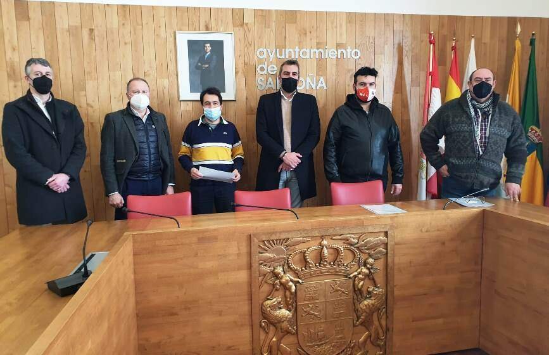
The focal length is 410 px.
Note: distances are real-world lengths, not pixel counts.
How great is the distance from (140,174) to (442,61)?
10.1 ft

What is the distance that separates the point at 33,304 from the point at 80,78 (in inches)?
111

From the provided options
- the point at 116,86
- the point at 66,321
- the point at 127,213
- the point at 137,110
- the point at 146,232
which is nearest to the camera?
the point at 66,321

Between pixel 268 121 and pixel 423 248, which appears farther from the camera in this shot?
pixel 268 121

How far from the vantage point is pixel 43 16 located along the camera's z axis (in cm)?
339

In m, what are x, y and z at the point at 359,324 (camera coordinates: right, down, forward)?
(0.41, 0.71, 2.00)

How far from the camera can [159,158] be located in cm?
300

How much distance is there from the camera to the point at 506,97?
13.7ft

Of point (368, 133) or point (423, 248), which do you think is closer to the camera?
point (423, 248)

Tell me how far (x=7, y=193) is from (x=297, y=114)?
8.36ft

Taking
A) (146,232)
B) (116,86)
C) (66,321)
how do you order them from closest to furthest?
1. (66,321)
2. (146,232)
3. (116,86)

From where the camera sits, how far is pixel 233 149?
3232 mm

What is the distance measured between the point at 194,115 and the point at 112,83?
74cm

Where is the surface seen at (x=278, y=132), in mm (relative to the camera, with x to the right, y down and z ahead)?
(30, -358, 3301)

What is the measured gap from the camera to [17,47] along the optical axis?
133 inches

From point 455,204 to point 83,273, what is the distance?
6.16 feet

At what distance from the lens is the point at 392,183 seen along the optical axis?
10.8 ft

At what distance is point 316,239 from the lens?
1.97 m

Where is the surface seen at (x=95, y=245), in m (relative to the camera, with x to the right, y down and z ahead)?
(-0.75, 0.28, 1.73)

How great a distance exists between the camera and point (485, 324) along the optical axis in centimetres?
210

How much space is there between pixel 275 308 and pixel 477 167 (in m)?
1.70

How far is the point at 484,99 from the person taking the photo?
2732mm

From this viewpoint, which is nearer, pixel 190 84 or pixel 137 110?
pixel 137 110
